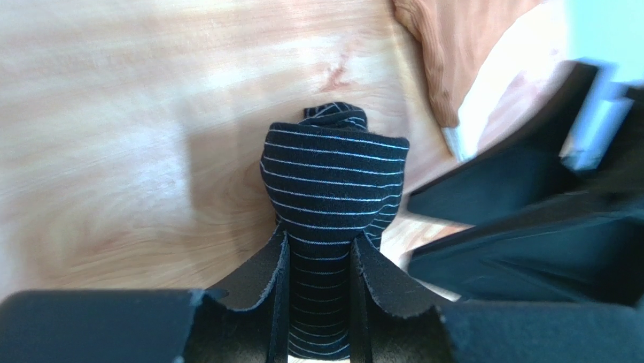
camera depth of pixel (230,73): 153 mm
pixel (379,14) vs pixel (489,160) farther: pixel (379,14)
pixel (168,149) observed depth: 137 mm
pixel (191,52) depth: 141 mm
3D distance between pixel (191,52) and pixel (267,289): 108 mm
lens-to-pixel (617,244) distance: 125 mm
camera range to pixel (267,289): 77 mm
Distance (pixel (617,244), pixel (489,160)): 74 mm
